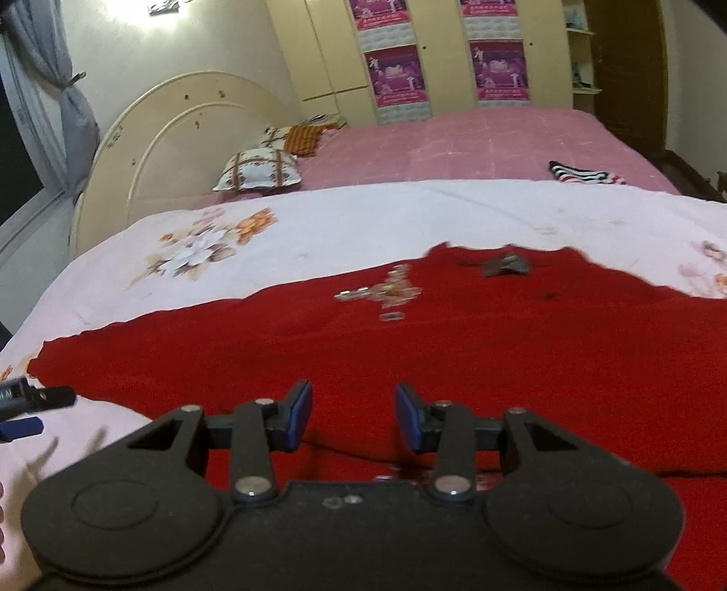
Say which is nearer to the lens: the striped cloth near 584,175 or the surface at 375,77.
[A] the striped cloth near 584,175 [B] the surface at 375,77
A
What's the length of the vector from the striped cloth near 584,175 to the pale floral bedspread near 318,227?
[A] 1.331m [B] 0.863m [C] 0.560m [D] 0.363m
B
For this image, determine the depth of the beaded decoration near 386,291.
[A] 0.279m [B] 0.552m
A
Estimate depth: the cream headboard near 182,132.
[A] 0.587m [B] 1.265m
B
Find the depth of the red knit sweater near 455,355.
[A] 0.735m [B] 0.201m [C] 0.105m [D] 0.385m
B
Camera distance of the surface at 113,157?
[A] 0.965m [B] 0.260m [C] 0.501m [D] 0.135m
A
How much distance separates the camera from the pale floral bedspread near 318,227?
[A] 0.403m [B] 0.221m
A
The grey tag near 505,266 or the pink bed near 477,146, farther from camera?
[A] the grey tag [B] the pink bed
B
